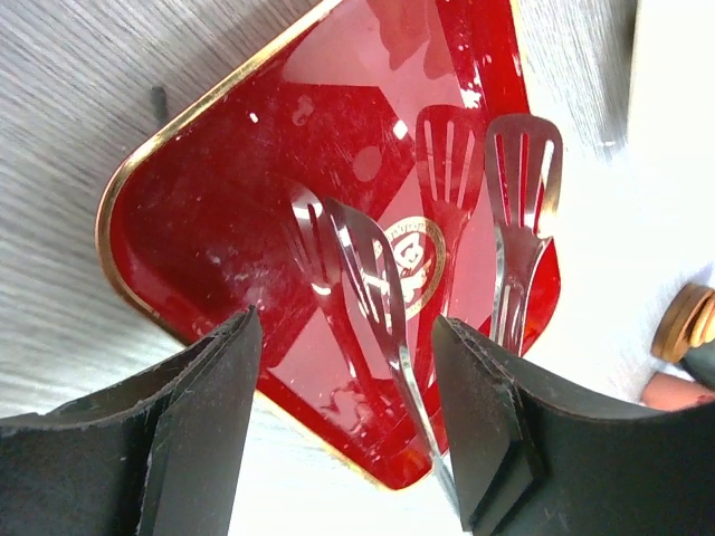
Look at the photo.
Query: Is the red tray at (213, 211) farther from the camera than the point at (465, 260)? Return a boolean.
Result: false
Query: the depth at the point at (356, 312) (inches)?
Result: 7.9 inches
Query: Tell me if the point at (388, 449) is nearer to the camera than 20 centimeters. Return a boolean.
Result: false
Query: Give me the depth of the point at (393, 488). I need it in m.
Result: 0.251 meters
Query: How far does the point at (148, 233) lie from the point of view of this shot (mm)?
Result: 133 millimeters
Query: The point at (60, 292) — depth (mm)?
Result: 125 millimeters
